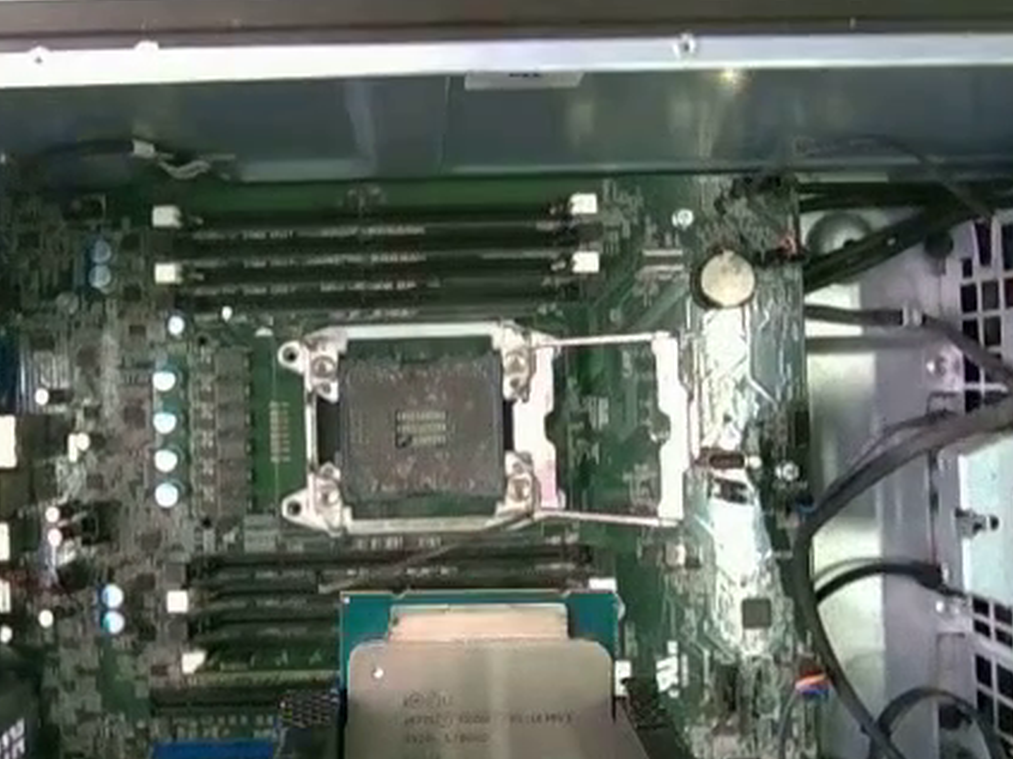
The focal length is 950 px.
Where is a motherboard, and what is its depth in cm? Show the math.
Location: (317, 393)
Opposite edges: (25, 510), (799, 455)
Apparent span = sqrt((799 - 25)^2 + (510 - 455)^2) = 776 px
Physical span: about 28.4 cm
Distance from the camera = focal length * physical span / apparent span = 950 * 28.4 / 776 = 34.8 cm
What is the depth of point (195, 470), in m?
0.347
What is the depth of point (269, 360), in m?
0.349
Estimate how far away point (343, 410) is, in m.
0.347
